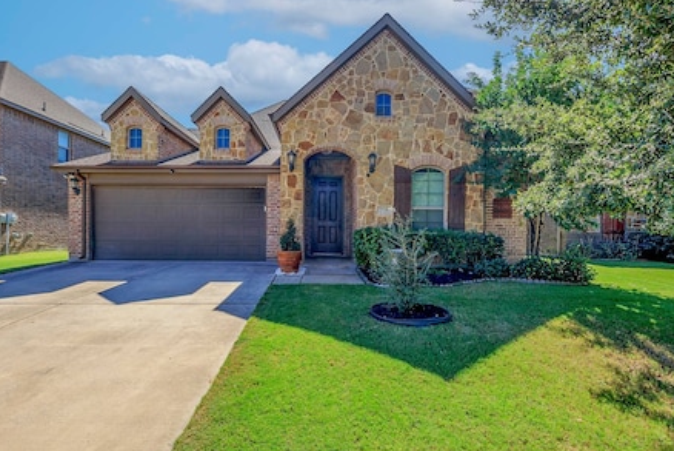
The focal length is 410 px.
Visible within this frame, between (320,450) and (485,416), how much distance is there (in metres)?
1.49

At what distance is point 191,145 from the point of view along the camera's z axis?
15064mm

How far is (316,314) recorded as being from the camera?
635 centimetres

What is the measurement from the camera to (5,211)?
1630 cm

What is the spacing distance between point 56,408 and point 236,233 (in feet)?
31.9

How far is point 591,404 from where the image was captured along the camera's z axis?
3.88 metres

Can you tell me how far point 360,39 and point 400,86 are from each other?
5.76 ft

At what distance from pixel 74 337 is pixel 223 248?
25.7 feet

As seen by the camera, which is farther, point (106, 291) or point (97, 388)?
point (106, 291)

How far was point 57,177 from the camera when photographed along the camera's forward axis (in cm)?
1948

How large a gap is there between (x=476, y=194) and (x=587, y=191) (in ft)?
22.7

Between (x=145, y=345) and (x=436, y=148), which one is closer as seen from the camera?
(x=145, y=345)

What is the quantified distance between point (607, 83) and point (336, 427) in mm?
6322

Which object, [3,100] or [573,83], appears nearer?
[573,83]

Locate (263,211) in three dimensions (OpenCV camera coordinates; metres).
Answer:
(-2.38, -0.44, 12.93)

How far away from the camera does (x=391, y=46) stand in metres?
11.8

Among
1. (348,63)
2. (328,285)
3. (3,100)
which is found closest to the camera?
(328,285)

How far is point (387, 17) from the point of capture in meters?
11.6

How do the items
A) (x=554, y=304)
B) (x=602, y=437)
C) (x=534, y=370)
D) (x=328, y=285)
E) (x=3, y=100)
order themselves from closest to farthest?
1. (x=602, y=437)
2. (x=534, y=370)
3. (x=554, y=304)
4. (x=328, y=285)
5. (x=3, y=100)

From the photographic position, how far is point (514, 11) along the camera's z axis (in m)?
7.89

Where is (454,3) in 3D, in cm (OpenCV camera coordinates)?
(237, -453, 847)

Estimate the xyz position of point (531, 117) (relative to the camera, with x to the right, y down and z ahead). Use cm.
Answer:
(417, -232, 903)

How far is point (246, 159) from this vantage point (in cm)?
1328
